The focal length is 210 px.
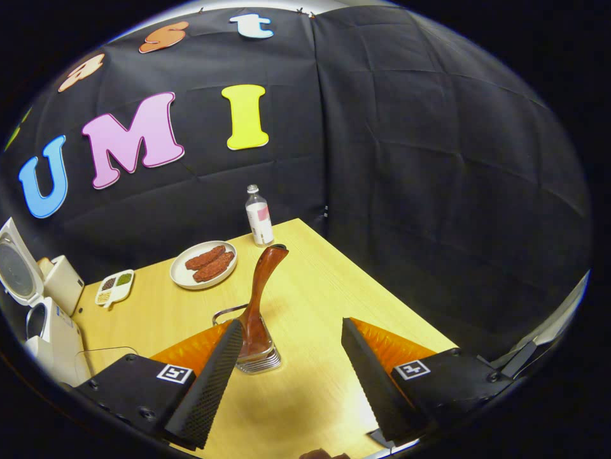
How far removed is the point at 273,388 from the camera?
21.5 centimetres

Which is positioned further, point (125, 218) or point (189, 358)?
point (125, 218)

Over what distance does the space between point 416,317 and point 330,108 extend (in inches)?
34.50

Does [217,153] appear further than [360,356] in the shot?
Yes

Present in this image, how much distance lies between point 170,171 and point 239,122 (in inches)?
12.60

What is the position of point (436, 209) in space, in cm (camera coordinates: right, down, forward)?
(45.0, -8.0, 59.6)

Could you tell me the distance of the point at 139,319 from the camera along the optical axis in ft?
1.05

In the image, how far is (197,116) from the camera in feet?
1.74

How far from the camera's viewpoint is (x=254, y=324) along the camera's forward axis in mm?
234

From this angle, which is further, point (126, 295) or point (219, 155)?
point (219, 155)

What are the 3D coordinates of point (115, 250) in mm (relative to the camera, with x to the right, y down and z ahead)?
(-698, 81, 505)

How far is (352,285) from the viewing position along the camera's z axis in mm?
416

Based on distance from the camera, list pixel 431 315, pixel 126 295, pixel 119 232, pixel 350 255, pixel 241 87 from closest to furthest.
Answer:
pixel 126 295
pixel 119 232
pixel 241 87
pixel 431 315
pixel 350 255

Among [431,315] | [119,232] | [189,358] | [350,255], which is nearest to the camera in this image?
[189,358]

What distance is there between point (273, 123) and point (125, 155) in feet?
1.87

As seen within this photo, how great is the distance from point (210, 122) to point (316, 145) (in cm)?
46.9

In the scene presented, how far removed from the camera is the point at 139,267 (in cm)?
58.3

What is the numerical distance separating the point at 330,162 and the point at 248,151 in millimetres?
371

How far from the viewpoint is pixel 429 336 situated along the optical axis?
0.872ft

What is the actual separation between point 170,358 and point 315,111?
0.98 metres

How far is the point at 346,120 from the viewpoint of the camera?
718 mm

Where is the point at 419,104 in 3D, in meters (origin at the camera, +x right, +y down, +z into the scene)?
(0.386, -0.465, 0.468)

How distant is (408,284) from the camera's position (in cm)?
77.8
